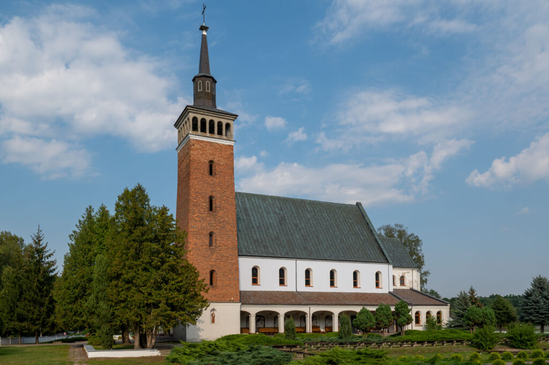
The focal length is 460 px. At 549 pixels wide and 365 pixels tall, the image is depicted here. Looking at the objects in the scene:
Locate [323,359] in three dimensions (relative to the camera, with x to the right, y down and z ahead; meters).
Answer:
(1.58, 5.79, 15.02)

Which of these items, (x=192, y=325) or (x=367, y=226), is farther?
(x=367, y=226)

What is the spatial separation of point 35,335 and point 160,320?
62.1 ft

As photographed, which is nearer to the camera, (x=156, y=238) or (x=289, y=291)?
(x=156, y=238)

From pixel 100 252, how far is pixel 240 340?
1519 cm

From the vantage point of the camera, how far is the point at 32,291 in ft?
121

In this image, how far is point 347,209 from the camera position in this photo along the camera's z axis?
4888 cm

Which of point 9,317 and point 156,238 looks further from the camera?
point 9,317

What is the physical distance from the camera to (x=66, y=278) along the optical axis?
33469 mm

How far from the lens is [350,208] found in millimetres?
49344

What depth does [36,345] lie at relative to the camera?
35.0 metres

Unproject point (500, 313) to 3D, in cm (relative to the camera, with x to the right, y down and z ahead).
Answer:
(2116, 1225, 4312)

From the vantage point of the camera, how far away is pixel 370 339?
1153 inches

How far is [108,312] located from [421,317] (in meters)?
29.5

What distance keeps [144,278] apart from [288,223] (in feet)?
62.4

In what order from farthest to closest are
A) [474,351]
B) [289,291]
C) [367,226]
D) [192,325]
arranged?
1. [367,226]
2. [289,291]
3. [192,325]
4. [474,351]

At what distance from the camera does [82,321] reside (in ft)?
101

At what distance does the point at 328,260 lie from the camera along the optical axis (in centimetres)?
4194

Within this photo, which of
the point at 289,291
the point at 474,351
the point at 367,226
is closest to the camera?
the point at 474,351

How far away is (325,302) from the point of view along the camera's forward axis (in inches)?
1528

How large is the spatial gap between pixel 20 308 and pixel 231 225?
17.7 metres

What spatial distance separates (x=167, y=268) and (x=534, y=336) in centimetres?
2380

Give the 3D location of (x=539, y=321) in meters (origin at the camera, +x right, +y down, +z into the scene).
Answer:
(26.37, 13.86, 45.81)
